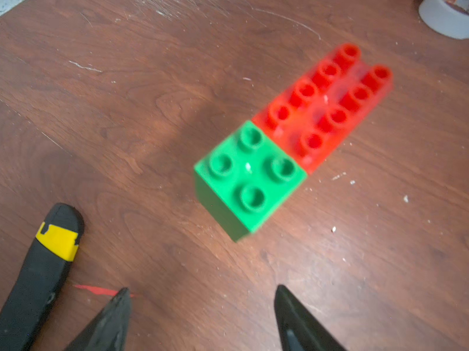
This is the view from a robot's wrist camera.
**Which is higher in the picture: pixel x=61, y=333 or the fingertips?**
The fingertips

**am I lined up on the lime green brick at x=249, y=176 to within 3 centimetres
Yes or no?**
No

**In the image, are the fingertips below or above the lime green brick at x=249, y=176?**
Below

